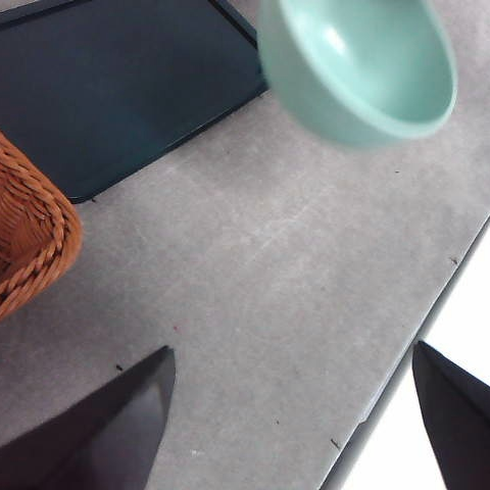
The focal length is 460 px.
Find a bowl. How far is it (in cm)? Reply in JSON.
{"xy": [359, 66], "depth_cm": 36.7}
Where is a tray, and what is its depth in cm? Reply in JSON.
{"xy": [95, 92], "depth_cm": 36.9}
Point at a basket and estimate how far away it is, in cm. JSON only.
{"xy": [2, 246], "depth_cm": 28.9}
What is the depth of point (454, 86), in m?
0.325
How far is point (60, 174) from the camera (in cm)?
33.0
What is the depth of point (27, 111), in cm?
33.9
